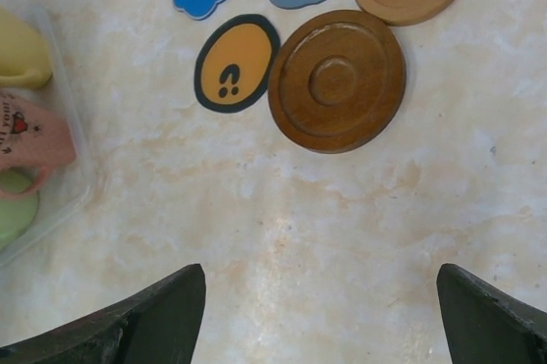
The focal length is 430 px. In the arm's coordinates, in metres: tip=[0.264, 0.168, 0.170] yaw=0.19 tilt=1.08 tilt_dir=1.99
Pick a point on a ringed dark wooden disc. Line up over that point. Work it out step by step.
Ringed dark wooden disc: pixel (336, 79)
Going straight down, the gripper lands at: (413, 278)
Offset right in the picture ≈ -0.053 m
Offset up in the picture ≈ 0.150 m
Picture right, in the arm's axes = (cos(yaw), sin(yaw)) = (cos(0.19), sin(0.19)) = (0.982, 0.189)
Picture up, in the arm's axes = (-sin(yaw), cos(yaw)) = (-0.189, 0.982)
Move = offset right × picture right + offset up × picture up = -0.053 × (0.982, 0.189) + 0.150 × (-0.189, 0.982) = (-0.080, 0.137) m
Goal = tip + move = (0.264, 0.168) + (-0.080, 0.137) = (0.184, 0.305) m
Distance to move = √((-0.080)² + 0.137²) = 0.159 m
Lined up before the move (within 0.02 m)? 0.159 ≥ 0.02, so no
